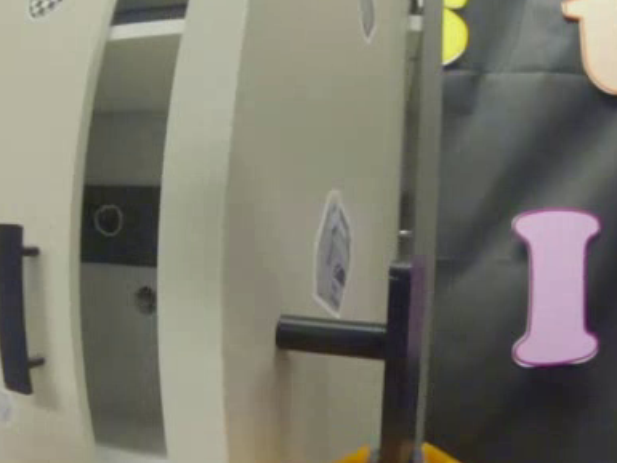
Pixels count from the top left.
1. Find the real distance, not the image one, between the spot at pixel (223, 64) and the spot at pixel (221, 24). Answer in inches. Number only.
0.5
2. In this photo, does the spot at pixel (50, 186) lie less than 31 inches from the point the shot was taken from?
Yes
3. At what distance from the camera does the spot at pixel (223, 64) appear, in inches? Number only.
4.6
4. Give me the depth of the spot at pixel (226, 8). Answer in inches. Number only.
4.6
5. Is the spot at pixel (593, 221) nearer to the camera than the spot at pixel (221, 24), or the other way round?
spot at pixel (221, 24)
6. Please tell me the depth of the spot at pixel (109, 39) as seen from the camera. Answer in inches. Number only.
14.8
